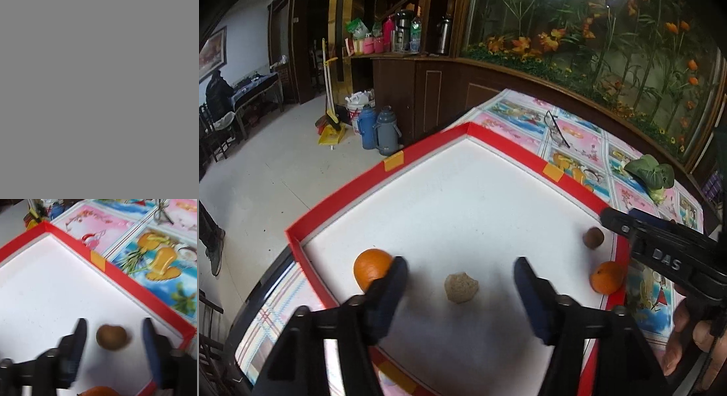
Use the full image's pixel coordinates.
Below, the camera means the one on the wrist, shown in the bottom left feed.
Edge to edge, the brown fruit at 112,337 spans 1.2 inches.
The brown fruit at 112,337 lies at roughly 5.1 inches from the camera.
